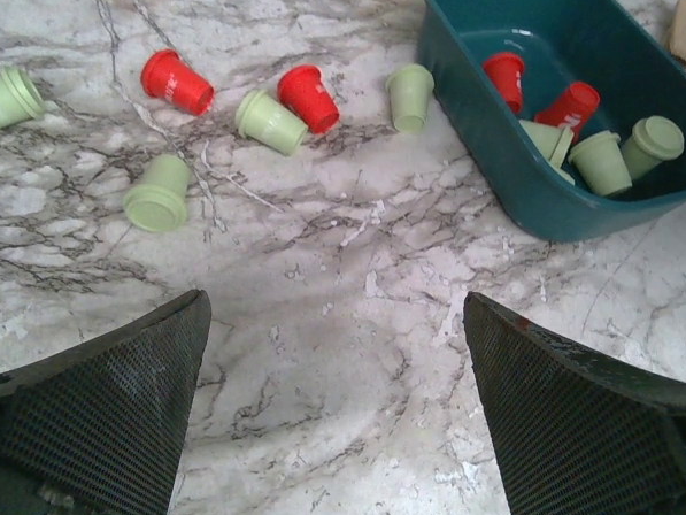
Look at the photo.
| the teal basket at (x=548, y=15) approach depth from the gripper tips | 33.9 centimeters. |
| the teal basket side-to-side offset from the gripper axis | Right 19.7 centimeters. |
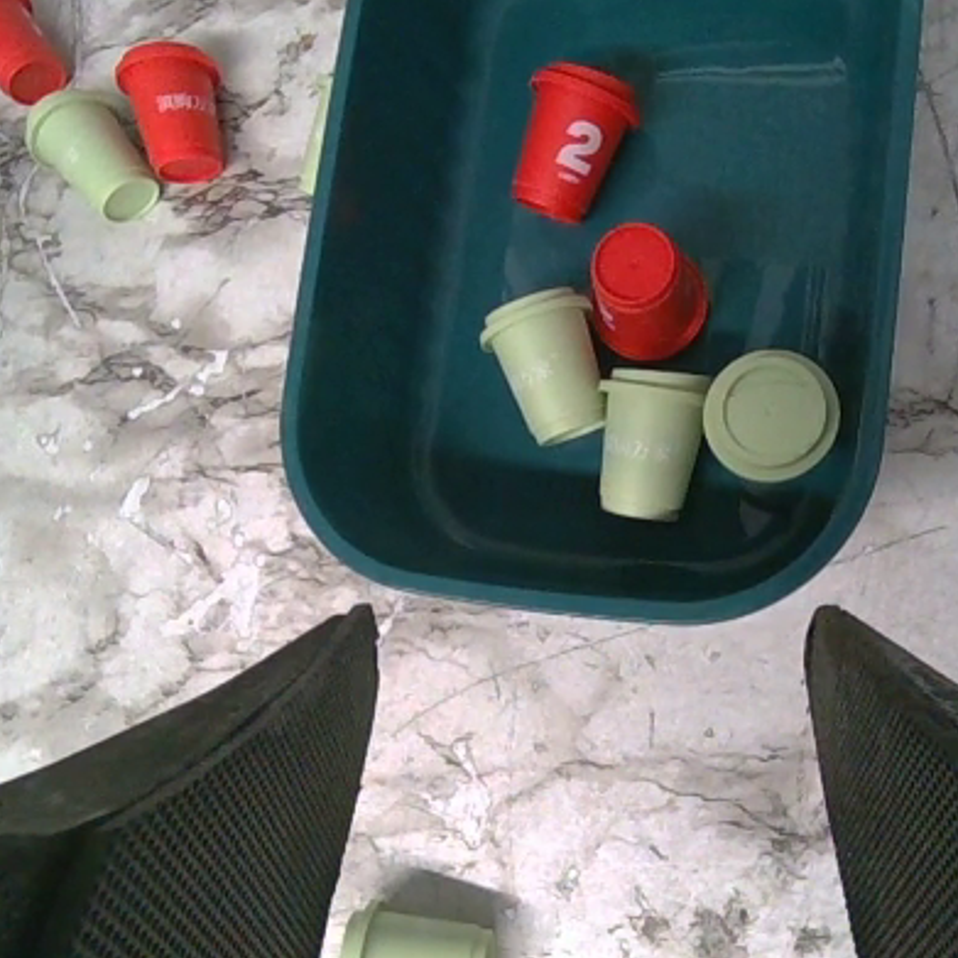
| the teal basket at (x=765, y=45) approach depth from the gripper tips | 24.2 centimeters. |
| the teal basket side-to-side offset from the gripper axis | Right 5.8 centimeters. |
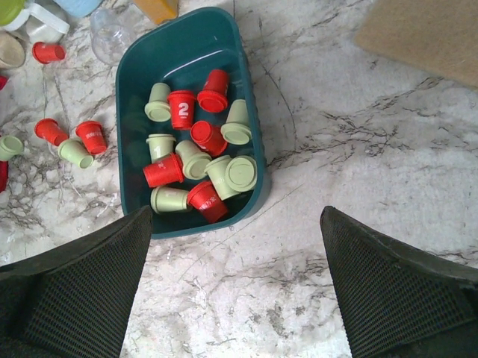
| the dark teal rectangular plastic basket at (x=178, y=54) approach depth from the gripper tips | 28.7 centimeters. |
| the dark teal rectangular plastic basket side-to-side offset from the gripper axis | Left 7.6 centimeters. |
